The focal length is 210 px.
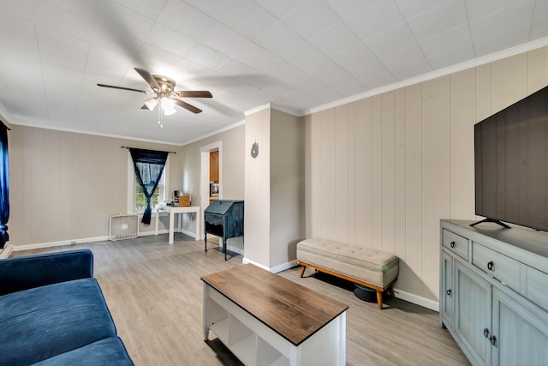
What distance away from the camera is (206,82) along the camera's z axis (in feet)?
8.64

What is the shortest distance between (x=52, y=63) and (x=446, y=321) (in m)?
4.49

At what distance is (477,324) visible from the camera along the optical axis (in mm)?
1412

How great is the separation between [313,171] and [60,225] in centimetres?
556

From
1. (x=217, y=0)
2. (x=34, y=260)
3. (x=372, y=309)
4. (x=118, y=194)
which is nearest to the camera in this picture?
(x=217, y=0)

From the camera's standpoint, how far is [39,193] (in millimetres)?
4488

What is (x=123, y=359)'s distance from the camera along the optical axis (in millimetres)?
1012

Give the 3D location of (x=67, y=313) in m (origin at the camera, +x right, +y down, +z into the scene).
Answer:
(-1.31, 0.83, 1.37)

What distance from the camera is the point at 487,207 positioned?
65.2 inches

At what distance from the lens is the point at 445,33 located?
176 cm

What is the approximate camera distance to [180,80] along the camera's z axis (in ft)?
8.39

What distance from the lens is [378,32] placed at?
1753 millimetres

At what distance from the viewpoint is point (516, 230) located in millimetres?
1488

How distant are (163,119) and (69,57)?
1.97m

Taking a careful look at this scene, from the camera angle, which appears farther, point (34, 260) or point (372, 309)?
point (372, 309)

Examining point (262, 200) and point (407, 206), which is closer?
point (407, 206)

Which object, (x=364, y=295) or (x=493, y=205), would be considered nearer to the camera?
(x=493, y=205)

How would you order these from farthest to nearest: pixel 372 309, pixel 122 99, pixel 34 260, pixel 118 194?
pixel 118 194, pixel 122 99, pixel 372 309, pixel 34 260

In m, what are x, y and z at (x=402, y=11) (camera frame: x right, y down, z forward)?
(0.93, -1.23, 1.55)

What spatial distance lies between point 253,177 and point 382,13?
8.45 feet

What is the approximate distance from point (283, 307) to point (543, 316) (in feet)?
4.02

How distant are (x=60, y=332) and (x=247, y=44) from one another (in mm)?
2373

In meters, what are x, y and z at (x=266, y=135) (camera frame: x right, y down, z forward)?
(-0.11, -0.75, 3.35)
